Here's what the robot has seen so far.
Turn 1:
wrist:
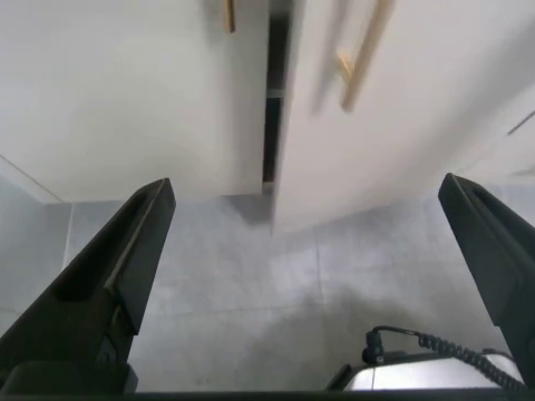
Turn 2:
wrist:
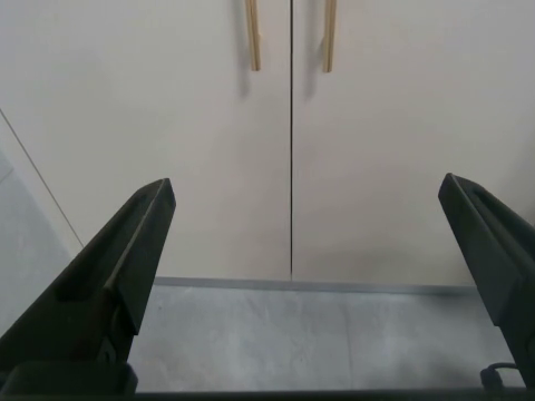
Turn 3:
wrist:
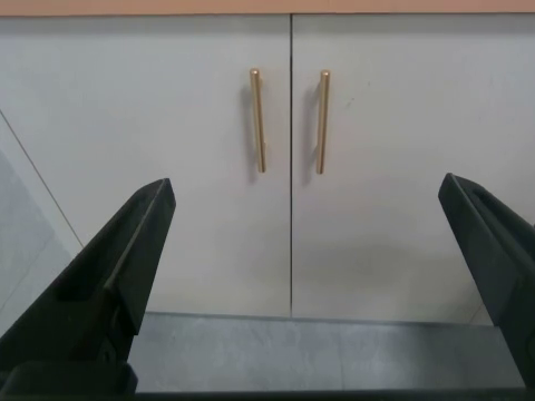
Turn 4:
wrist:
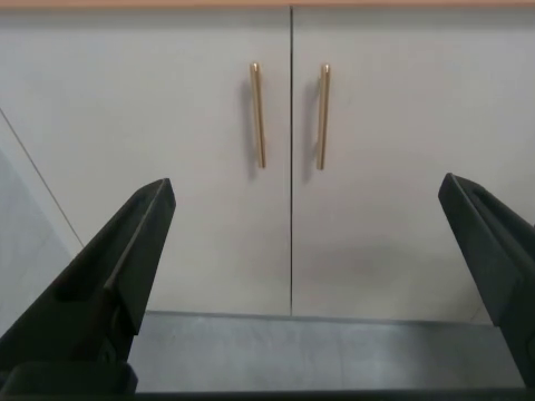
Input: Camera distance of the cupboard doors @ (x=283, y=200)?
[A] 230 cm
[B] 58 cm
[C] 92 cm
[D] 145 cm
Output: [B]
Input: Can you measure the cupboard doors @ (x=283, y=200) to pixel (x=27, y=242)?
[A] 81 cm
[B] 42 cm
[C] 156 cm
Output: [B]
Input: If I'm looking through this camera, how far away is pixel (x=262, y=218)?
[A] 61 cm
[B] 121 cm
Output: [A]
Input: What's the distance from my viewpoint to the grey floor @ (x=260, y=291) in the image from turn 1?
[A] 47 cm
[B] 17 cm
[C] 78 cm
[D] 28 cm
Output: [C]
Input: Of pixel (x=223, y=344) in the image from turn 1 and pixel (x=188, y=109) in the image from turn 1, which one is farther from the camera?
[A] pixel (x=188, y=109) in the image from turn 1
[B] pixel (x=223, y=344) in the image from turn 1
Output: [B]
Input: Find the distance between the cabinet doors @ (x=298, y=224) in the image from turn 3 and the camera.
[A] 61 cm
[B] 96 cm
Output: [A]
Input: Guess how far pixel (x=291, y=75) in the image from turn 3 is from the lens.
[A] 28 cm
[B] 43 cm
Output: [B]
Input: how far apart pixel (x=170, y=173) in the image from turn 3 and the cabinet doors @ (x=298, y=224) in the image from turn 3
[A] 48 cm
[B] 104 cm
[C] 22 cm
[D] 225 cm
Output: [C]
